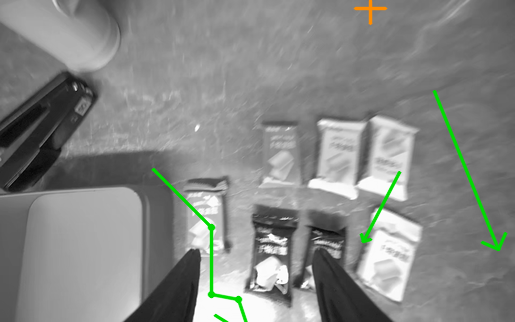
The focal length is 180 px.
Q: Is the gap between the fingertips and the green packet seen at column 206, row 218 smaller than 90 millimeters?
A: No
